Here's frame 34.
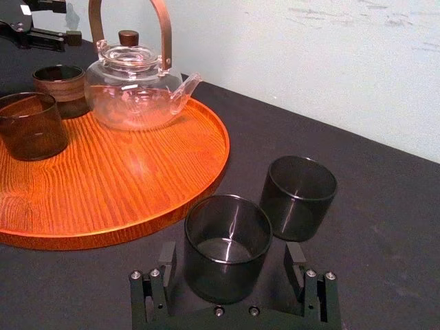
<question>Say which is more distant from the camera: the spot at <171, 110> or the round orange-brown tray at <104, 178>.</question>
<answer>The spot at <171, 110>.</answer>
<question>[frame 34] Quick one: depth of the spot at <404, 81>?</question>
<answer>Roughly 15.0 in.</answer>
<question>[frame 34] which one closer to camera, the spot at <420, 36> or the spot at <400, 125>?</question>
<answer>The spot at <420, 36>.</answer>
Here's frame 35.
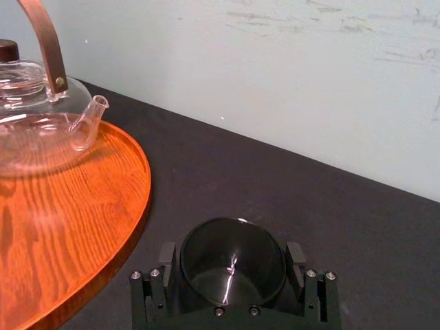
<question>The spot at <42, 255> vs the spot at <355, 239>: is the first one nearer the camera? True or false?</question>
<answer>True.</answer>
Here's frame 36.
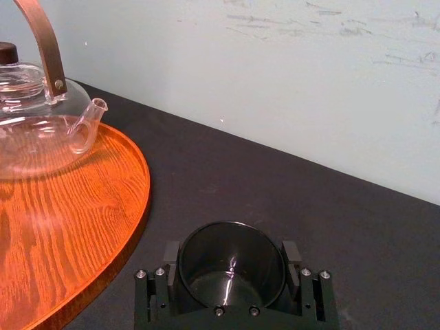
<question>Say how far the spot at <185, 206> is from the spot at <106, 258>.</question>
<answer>Roughly 3.5 in.</answer>
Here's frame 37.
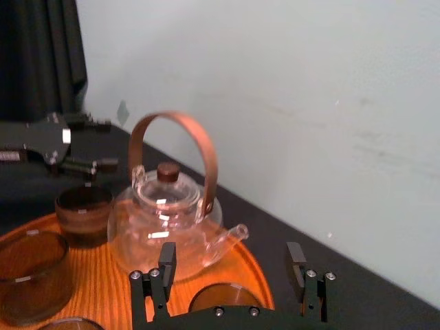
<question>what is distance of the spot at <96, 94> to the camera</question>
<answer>Roughly 34.5 in.</answer>
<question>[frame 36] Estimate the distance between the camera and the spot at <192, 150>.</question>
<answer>Roughly 14.5 in.</answer>
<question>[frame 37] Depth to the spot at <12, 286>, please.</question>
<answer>Roughly 8.8 in.</answer>
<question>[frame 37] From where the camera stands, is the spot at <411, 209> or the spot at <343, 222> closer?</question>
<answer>The spot at <411, 209>.</answer>
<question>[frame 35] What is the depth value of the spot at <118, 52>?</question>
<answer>Roughly 18.3 in.</answer>
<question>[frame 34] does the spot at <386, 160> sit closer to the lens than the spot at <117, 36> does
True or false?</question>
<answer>True.</answer>
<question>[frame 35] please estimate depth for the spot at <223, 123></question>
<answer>Roughly 16.9 in.</answer>
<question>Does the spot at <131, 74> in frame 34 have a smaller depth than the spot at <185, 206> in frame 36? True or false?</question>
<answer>False.</answer>
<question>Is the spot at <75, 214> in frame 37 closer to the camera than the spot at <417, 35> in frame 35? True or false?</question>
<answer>False.</answer>
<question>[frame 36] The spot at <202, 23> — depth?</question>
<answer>Roughly 14.4 in.</answer>
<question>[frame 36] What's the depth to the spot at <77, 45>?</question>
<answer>Roughly 19.6 in.</answer>
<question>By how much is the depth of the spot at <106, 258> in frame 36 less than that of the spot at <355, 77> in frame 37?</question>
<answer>5.2 in.</answer>
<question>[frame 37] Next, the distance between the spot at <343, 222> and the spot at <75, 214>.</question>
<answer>Roughly 14.3 in.</answer>
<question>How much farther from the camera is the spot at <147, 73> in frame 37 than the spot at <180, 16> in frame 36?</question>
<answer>11.0 in.</answer>
